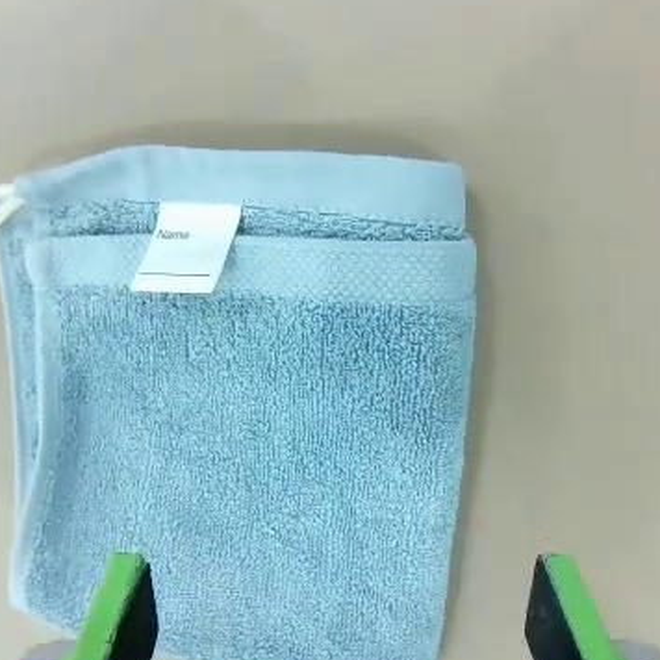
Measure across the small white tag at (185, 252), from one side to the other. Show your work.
True size ≈ 3.0 cm
Opposite edges: (171, 292), (202, 205)
Size in pixels = √((202 − 171)² + (292 − 205)²) = 92 px
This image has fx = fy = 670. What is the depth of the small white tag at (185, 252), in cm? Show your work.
Depth = focal length × true size / size in pixels = 670 × 3.0 / 92 = 21.8 cm
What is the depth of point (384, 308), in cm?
19.9
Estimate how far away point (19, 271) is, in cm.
24.0
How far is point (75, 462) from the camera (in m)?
0.24
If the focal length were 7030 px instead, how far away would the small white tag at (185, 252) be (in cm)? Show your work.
Depth = focal length × true size / size in pixels = 7030 × 3.0 / 92 = 229.2 cm
